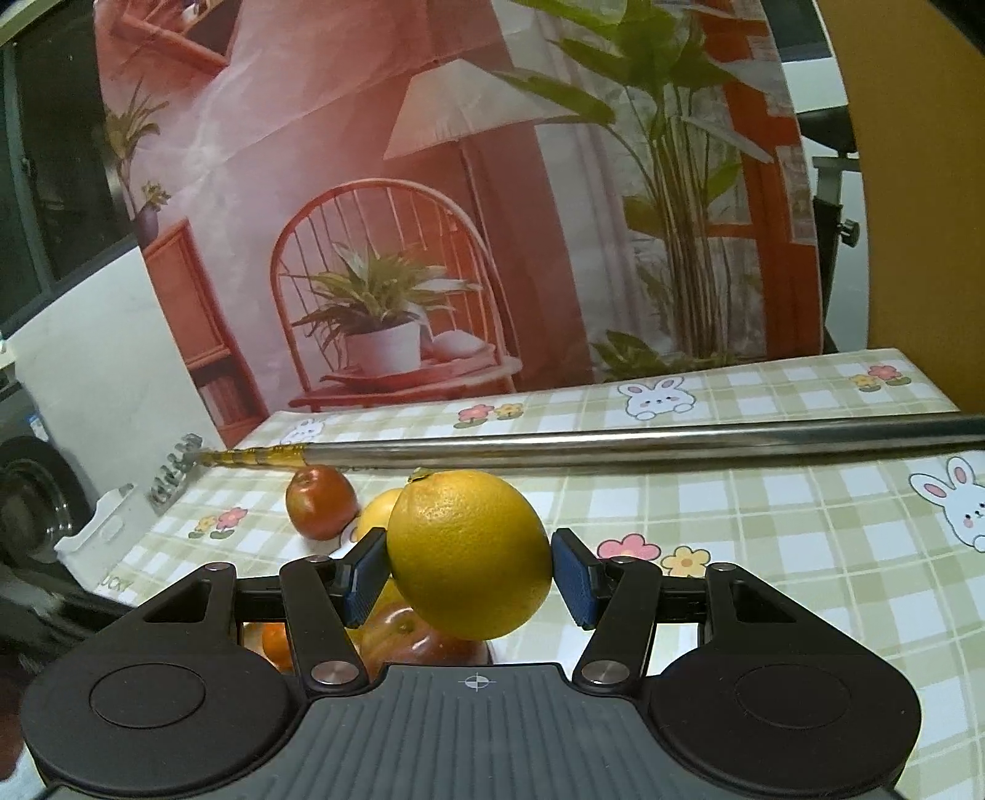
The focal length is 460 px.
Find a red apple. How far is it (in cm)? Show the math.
Location: (322, 502)
Edges: (309, 466), (333, 538)
Size in the image = √((333 - 309)² + (538 - 466)²) = 76 px
True size ≈ 6.5 cm
Distance from the camera = focal length · true size / size in the image = 460 · 6.5 / 76 = 39.3 cm
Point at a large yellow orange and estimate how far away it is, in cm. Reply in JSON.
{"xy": [471, 554], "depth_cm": 11.1}
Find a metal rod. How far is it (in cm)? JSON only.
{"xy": [616, 444], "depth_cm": 34.7}
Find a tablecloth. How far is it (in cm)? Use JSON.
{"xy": [770, 542], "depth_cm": 23.9}
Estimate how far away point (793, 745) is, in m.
0.034
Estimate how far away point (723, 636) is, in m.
0.061
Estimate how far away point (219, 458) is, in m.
0.598
